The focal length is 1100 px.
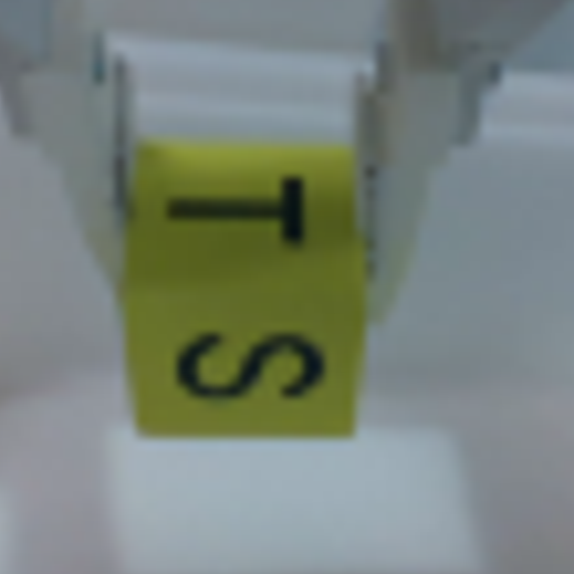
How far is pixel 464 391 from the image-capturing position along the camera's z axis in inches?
12.62

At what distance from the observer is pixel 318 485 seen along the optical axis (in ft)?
0.949

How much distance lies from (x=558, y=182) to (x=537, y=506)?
87 mm

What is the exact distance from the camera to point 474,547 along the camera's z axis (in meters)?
0.284

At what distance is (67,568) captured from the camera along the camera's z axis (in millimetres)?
256

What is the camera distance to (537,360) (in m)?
0.318

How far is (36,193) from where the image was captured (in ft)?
0.864

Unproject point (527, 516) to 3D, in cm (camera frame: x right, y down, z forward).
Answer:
(6.4, 6.1, 29.5)

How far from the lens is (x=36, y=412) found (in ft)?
0.951

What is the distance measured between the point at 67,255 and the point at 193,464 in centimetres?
6.3

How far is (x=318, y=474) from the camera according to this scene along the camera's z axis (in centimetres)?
29.2

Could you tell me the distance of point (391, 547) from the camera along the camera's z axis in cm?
27.8

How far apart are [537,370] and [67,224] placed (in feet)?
0.463

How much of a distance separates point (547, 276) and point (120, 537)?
0.439ft

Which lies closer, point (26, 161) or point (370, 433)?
point (26, 161)

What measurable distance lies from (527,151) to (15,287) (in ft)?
0.446

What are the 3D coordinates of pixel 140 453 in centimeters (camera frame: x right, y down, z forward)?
(-3.8, 4.3, 28.7)

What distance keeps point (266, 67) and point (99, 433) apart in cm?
10.5

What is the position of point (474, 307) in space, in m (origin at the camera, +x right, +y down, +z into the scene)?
(0.052, 0.006, 0.306)
